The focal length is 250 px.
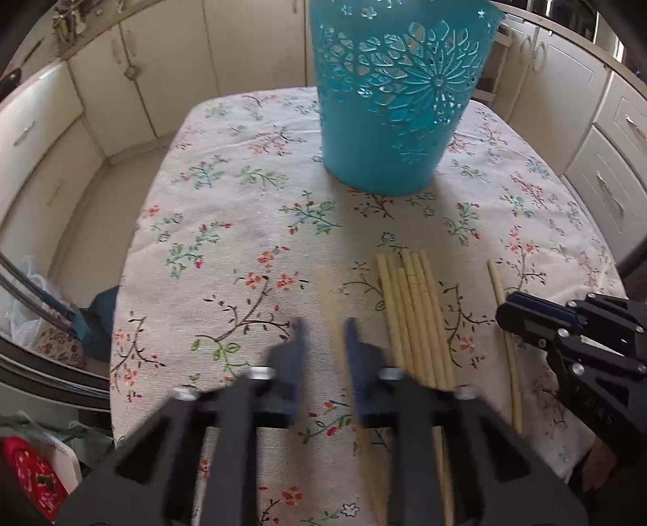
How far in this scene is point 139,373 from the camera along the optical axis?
10.5 cm

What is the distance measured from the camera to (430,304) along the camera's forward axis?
136mm

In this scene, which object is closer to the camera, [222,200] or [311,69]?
[222,200]

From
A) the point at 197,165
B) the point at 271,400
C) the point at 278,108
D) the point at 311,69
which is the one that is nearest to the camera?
the point at 271,400

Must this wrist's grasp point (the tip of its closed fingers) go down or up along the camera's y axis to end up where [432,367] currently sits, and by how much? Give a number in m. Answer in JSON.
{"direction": "down", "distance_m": 0.021}

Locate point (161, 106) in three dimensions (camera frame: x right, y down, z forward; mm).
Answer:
(-711, -691, 760)

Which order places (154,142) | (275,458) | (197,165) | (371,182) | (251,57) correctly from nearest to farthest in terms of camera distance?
(275,458) < (371,182) < (197,165) < (251,57) < (154,142)

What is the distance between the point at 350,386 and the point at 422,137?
149mm

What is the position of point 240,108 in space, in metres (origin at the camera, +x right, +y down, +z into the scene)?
(-0.103, -0.193, 0.255)

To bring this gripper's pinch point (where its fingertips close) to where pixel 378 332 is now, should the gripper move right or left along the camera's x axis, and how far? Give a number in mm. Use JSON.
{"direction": "right", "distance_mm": 30}

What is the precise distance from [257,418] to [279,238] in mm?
114

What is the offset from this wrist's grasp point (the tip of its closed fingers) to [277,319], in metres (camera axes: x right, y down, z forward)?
(-0.024, -0.005, 0.000)

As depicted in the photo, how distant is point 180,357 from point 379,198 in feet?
0.563

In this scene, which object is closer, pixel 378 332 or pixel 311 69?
pixel 378 332

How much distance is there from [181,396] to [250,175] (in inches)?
6.71

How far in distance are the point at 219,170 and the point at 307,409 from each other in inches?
7.65

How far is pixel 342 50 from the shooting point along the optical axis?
0.096 m

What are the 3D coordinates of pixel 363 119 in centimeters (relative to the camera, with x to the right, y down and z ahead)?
(2.4, -8.6, 13.0)

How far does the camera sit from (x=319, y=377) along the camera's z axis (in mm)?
115

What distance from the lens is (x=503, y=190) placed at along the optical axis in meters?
0.195

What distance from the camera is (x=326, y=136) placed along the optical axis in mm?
169

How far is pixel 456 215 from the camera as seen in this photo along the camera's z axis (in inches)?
6.88

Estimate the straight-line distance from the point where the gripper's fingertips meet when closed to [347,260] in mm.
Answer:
45

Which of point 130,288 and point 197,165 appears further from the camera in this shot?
point 197,165

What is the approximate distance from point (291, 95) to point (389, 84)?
0.227m

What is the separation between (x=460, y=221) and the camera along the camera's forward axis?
17.2 centimetres

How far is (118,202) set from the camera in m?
0.777
